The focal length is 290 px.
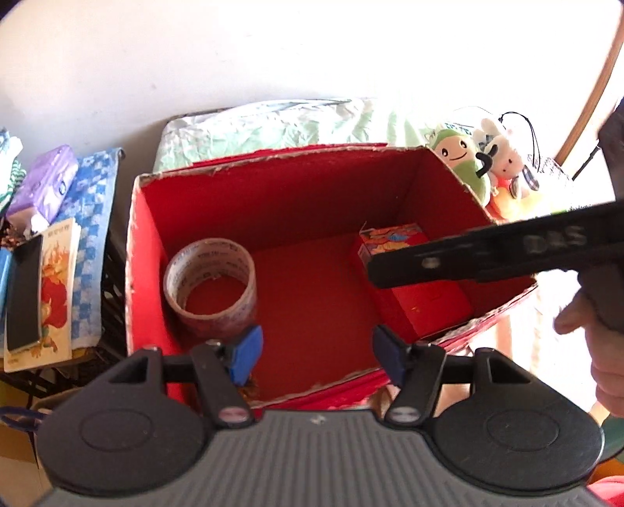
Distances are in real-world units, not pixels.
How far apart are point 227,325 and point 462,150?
0.374 m

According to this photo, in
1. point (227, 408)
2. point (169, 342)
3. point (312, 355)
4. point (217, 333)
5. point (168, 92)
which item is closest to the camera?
point (227, 408)

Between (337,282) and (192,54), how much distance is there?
514 mm

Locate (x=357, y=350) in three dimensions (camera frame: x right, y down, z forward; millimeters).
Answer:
(35, 89, 274)

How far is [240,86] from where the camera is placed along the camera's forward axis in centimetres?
52.0

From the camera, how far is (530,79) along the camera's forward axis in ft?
2.203

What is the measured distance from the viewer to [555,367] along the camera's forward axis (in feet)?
0.918

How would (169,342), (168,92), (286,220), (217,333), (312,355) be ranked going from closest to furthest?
(169,342) → (217,333) → (312,355) → (286,220) → (168,92)

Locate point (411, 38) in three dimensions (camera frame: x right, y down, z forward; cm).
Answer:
(21.3, -52.2, 51.9)

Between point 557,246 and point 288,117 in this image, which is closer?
point 557,246

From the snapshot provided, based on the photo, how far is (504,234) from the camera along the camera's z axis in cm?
8.6

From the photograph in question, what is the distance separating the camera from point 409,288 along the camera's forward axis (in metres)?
0.272

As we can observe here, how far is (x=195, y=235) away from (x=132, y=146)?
0.456m

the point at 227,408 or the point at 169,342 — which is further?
the point at 169,342

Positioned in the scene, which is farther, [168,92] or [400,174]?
[168,92]

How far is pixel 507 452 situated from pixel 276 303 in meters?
0.268

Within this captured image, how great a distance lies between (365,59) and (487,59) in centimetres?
40.4

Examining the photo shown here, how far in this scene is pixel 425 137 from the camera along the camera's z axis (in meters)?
0.567

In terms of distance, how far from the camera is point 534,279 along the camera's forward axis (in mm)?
192

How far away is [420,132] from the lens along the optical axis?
577 mm

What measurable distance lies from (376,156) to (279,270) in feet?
0.522

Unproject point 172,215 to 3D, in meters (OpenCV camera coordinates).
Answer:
(-0.135, -0.040, 0.239)

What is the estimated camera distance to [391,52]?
543mm
